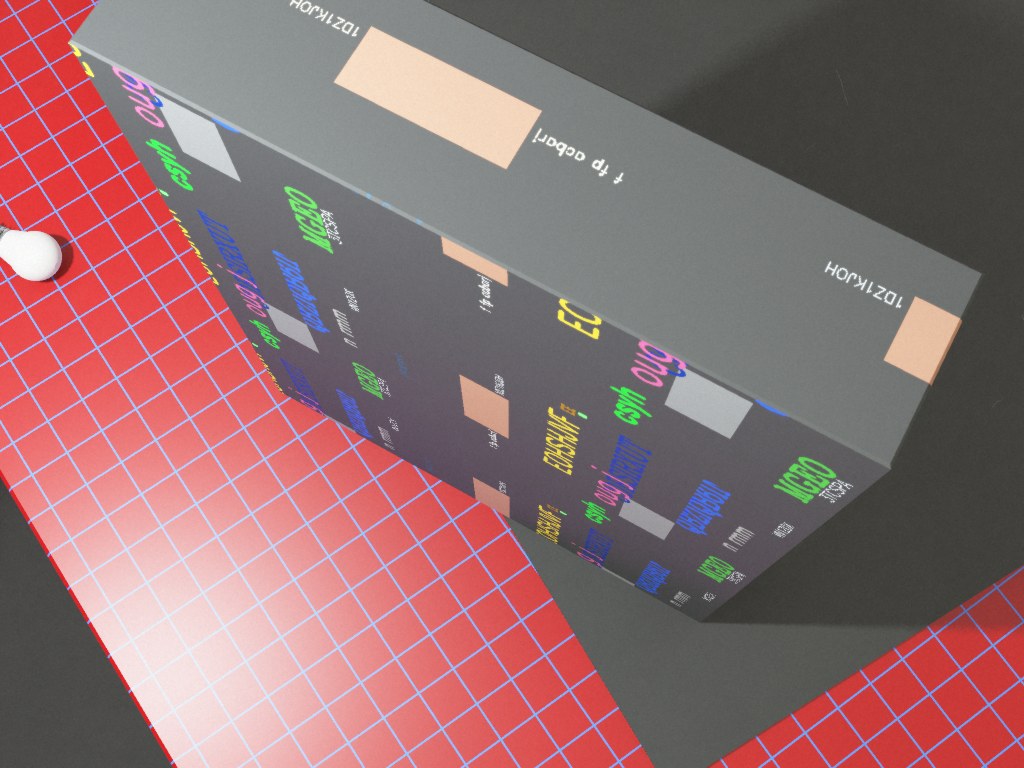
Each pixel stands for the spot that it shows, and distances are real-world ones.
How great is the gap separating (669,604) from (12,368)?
0.321m

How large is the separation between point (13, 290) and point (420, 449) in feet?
0.728

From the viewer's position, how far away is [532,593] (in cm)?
56.4

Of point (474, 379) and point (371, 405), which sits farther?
point (371, 405)

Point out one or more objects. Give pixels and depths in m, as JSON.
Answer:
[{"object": "box", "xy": [532, 278], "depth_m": 0.289}]

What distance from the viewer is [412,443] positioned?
1.751 feet

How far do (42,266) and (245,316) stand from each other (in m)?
0.163

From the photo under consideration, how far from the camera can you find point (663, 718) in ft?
1.795

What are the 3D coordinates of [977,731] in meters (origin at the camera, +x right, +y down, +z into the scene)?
(0.199, 0.149, 0.547)

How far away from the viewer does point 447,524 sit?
1.881 feet

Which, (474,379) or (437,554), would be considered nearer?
(474,379)

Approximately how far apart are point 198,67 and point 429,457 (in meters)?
0.263

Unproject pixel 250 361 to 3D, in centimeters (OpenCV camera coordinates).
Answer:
(-12.2, -1.0, 59.6)

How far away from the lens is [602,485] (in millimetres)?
426

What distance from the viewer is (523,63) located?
305 millimetres

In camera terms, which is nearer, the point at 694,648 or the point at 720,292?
the point at 720,292

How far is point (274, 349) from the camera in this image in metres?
0.508

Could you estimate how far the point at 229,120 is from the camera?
30.0cm
